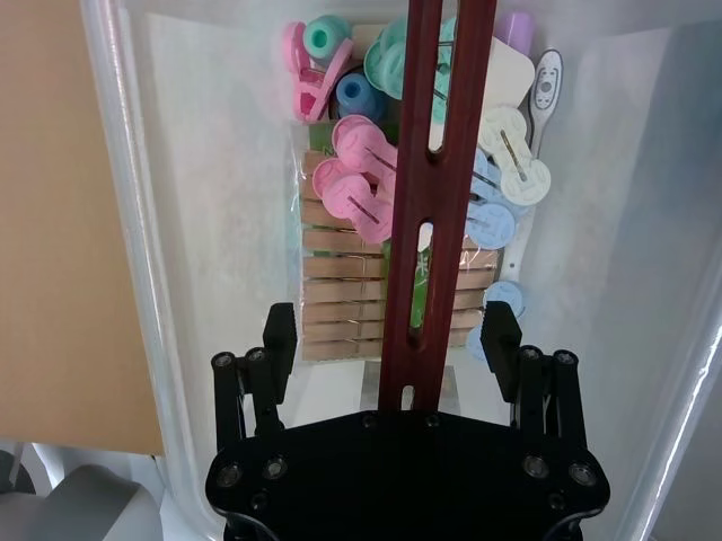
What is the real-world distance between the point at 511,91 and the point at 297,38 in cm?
11.3

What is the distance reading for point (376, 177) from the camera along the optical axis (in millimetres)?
225

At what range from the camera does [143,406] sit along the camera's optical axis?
0.438 m

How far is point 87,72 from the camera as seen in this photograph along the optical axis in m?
0.310

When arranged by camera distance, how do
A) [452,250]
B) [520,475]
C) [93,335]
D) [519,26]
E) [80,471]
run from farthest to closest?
[80,471] → [93,335] → [519,26] → [452,250] → [520,475]

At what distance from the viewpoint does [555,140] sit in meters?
0.247

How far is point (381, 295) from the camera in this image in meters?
0.268

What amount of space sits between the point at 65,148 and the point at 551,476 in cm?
38.3

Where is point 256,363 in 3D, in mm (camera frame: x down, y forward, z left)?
(31, 151, 35)

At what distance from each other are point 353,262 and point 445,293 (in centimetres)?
12.8

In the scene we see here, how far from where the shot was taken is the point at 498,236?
0.237m

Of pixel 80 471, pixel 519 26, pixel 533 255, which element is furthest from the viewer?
pixel 80 471

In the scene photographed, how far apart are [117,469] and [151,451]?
130mm

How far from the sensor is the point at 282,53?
8.93 inches

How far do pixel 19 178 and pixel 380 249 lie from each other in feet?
1.004

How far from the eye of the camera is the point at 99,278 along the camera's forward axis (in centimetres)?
38.4

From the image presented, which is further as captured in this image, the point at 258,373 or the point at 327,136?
the point at 327,136

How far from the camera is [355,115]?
8.78 inches

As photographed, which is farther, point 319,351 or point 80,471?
point 80,471

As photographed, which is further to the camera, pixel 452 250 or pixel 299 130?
pixel 299 130

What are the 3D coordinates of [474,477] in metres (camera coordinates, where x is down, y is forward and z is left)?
(0.050, 0.108, -0.028)

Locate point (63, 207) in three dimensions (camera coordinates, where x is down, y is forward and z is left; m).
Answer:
(-0.052, 0.359, 0.241)

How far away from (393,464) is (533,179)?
0.554ft
